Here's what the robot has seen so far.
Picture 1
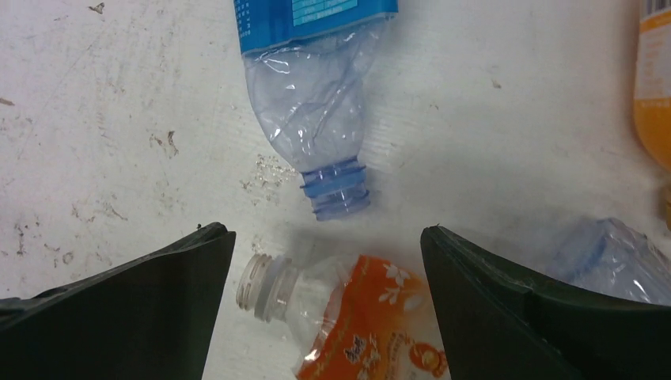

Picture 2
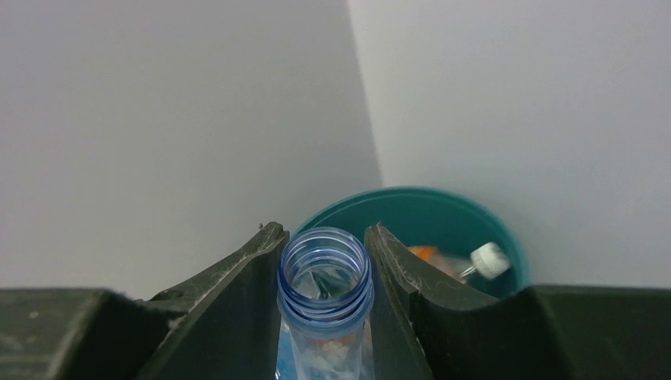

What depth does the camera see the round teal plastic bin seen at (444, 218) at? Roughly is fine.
around 0.40 m
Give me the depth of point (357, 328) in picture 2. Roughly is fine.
around 0.12 m
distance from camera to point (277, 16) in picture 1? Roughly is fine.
around 0.17 m
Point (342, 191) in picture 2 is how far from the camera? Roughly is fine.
around 0.52 m
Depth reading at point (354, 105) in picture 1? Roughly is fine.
around 0.16 m
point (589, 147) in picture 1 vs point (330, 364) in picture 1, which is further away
point (589, 147) in picture 1
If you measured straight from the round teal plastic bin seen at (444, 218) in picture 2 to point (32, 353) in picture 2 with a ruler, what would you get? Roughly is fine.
around 0.41 m
